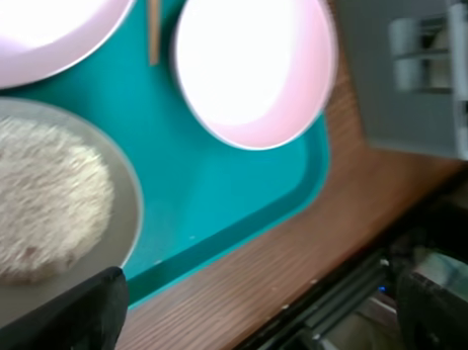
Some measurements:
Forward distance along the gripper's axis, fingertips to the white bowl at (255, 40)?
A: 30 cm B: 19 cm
B
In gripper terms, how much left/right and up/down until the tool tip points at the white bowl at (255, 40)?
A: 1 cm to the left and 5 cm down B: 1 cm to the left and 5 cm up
B
